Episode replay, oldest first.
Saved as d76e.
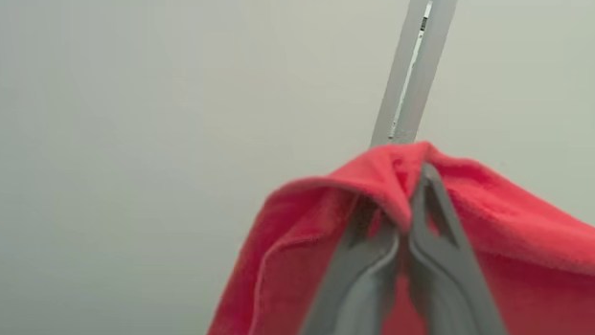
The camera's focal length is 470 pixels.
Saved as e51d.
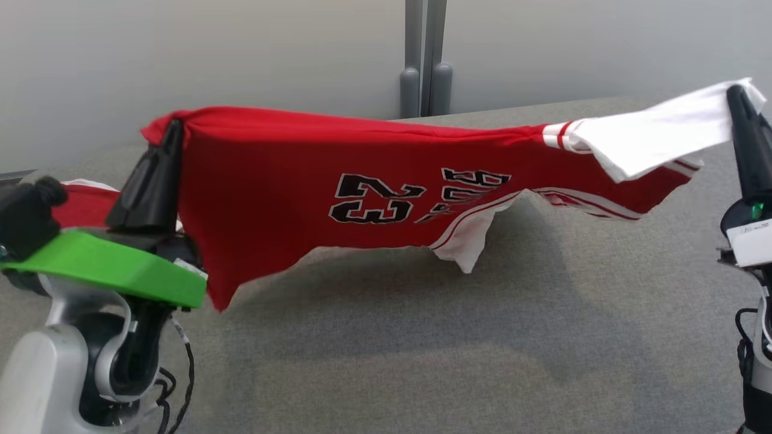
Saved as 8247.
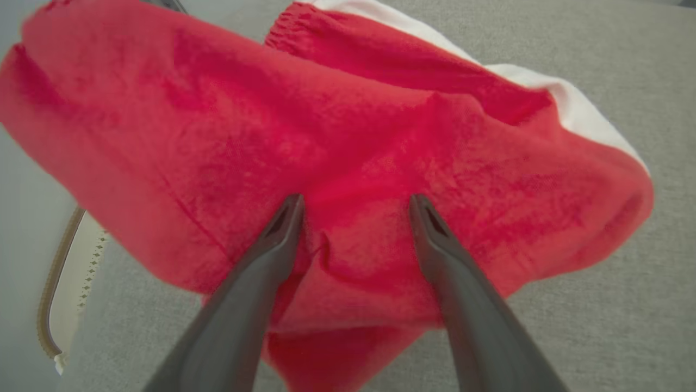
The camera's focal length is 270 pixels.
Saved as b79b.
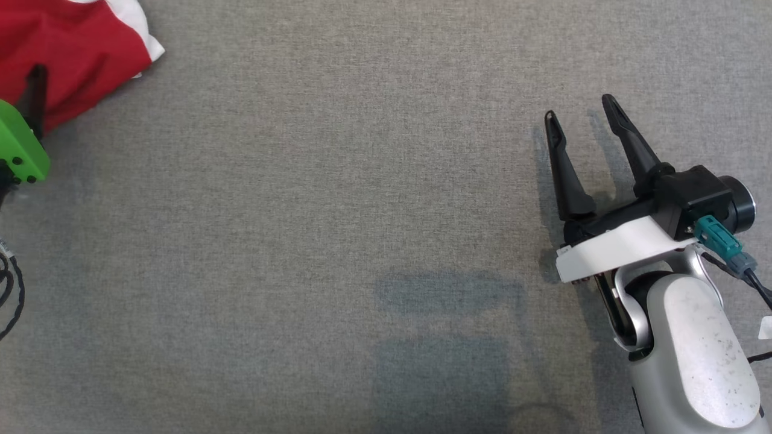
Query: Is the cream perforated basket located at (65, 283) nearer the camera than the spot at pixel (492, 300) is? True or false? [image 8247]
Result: False.
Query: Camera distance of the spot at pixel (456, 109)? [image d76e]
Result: 30.6 inches.
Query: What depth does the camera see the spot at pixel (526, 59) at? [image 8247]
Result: 5.8 inches.
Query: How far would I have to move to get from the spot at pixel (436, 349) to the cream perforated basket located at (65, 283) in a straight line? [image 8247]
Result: 21.7 inches.
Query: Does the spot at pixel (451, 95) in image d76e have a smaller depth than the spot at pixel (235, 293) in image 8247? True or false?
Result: False.
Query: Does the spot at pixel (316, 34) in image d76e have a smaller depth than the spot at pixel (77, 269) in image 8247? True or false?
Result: False.
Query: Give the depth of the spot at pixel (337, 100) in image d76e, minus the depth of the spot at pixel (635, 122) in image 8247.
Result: 23.6 inches.
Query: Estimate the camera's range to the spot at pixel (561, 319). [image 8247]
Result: 4.0 inches.
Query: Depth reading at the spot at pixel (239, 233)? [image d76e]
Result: 30.6 inches.
